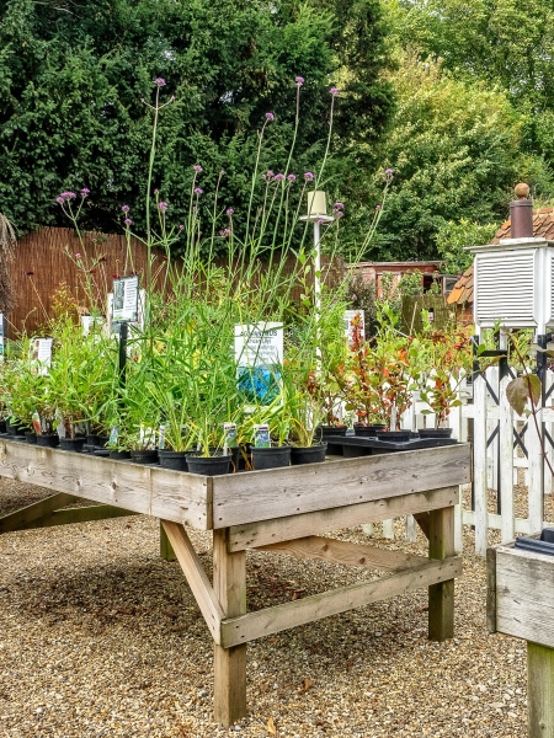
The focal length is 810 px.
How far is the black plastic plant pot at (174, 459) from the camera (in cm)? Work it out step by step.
Opposite edges: (158, 458), (186, 461)
True size ≈ 8.6 cm
Size in the image = √((186 - 158)² + (461 - 458)²) = 28 px
Depth = focal length · true size / size in the image = 810 · 8.6 / 28 = 248.8 cm
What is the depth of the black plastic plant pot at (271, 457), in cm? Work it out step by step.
Opposite edges: (252, 459), (291, 457)
True size ≈ 11.9 cm
Size in the image = √((291 - 252)² + (459 - 457)²) = 39 px
Depth = focal length · true size / size in the image = 810 · 11.9 / 39 = 247.2 cm
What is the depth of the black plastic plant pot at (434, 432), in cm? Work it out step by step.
Opposite edges: (418, 432), (451, 432)
True size ≈ 13.1 cm
Size in the image = 451 - 418 = 33 px
Depth = focal length · true size / size in the image = 810 · 13.1 / 33 = 321.5 cm
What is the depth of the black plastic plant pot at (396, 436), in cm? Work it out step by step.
Opposite edges: (376, 435), (411, 435)
True size ≈ 13.1 cm
Size in the image = 411 - 376 = 35 px
Depth = focal length · true size / size in the image = 810 · 13.1 / 35 = 303.2 cm
